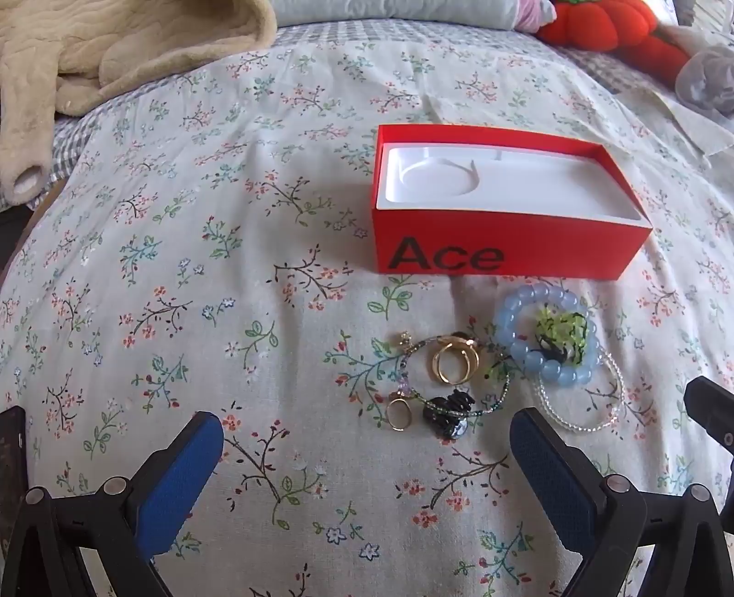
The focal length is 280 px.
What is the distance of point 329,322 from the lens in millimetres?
202

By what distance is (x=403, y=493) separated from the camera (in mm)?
150

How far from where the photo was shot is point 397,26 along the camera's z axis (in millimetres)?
482

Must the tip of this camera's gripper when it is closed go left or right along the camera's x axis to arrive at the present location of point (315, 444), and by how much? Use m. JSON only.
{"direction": "left", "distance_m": 0.028}

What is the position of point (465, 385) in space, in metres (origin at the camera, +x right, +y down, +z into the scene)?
(0.054, 0.042, 0.179)

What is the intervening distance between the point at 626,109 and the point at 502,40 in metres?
0.27

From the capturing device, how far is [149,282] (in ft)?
0.73

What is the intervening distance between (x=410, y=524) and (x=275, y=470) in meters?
0.07

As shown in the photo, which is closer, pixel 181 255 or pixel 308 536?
pixel 308 536

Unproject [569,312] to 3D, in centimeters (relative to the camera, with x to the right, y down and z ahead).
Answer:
(12.9, 0.2, 18.9)

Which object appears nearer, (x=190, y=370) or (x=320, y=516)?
(x=320, y=516)

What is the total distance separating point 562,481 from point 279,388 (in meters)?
0.15

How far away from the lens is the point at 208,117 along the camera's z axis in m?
0.38

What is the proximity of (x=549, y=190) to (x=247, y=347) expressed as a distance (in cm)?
21.8

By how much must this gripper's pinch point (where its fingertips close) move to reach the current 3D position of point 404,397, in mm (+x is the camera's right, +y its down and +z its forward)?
(20, 13, 47)

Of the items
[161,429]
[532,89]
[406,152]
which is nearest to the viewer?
[161,429]

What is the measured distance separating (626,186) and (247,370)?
281 millimetres

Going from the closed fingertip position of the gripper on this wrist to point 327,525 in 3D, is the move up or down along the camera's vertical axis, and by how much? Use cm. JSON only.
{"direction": "down", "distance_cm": 7.2}

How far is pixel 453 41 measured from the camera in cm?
40.3

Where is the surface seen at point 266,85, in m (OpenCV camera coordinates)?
(-0.138, -0.303, 0.370)

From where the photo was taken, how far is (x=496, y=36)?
0.48m

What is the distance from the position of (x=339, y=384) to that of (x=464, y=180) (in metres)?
0.15

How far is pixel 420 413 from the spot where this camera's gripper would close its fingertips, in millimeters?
55

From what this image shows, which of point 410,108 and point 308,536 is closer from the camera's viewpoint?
point 308,536

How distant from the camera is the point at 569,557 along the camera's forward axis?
0.12 m

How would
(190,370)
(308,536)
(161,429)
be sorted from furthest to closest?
(190,370), (161,429), (308,536)

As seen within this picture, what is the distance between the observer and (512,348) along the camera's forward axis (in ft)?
0.59
